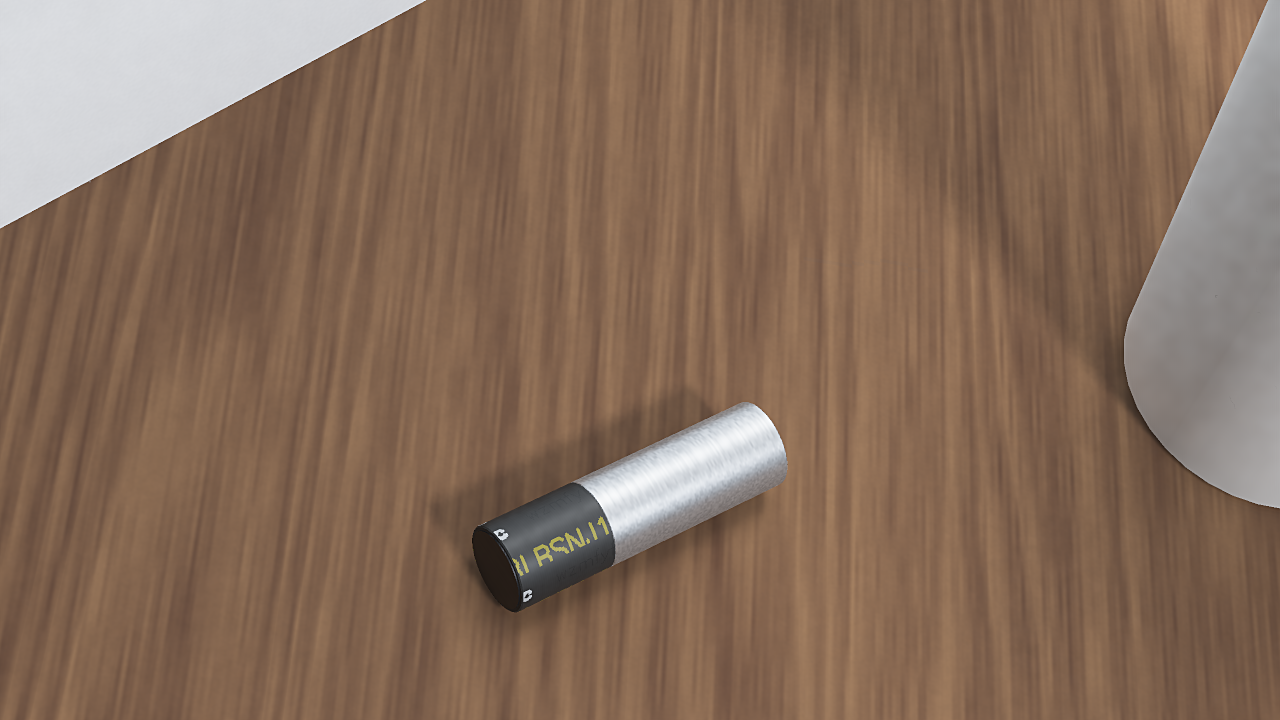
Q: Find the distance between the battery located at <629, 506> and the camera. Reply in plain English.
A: Around 432 mm.
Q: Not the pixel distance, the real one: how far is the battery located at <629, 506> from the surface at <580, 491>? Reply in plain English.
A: Best guess: 8 mm.
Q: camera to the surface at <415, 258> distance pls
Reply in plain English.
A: I'd estimate 465 mm.
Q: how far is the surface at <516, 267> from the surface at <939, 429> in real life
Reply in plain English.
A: I get 74 mm.
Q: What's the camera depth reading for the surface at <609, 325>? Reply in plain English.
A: The depth is 466 mm.
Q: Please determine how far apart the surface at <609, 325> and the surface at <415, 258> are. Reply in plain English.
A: About 34 mm, straight-line.
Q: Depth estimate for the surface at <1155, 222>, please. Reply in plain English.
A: Close to 500 mm.
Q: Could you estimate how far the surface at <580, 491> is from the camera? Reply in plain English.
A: That's 432 mm.
